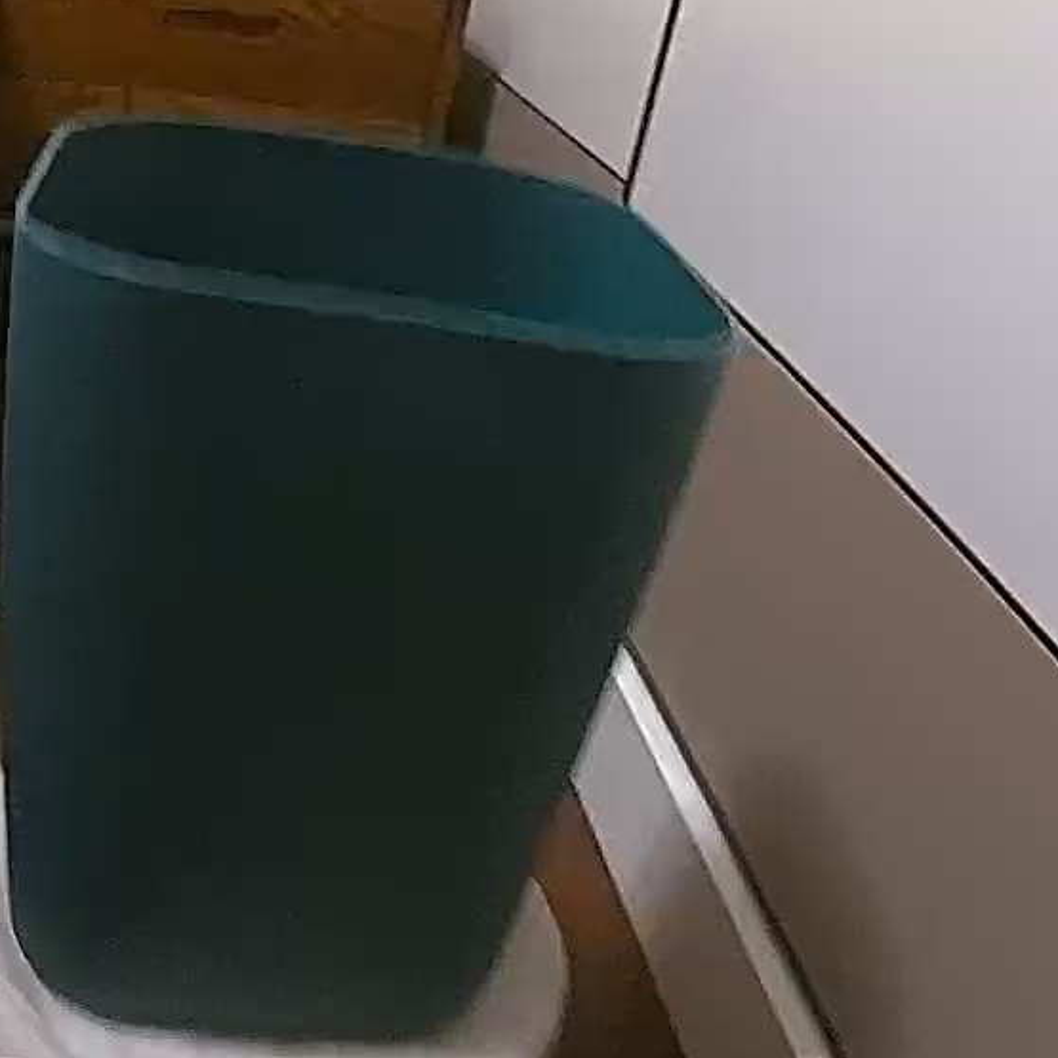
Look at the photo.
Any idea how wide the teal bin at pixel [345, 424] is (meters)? 0.194
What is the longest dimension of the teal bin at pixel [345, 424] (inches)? 13.7
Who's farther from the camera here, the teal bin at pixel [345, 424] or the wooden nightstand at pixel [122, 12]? wooden nightstand
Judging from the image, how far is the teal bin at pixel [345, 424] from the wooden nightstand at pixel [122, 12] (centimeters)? 110.1
